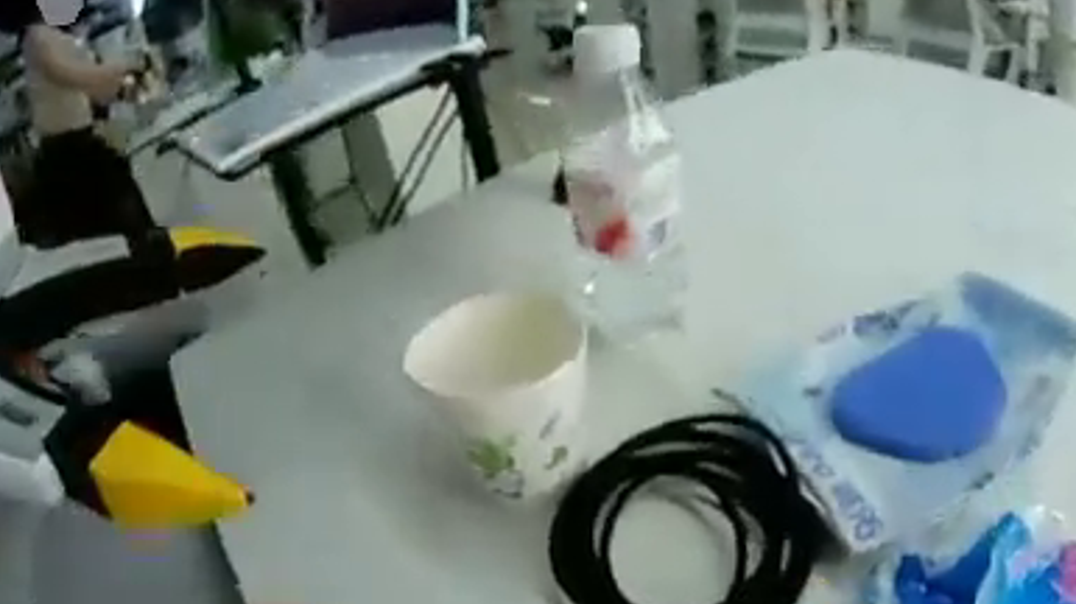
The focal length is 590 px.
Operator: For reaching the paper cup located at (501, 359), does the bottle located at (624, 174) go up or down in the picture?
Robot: down
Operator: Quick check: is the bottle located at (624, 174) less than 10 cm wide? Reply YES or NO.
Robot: YES
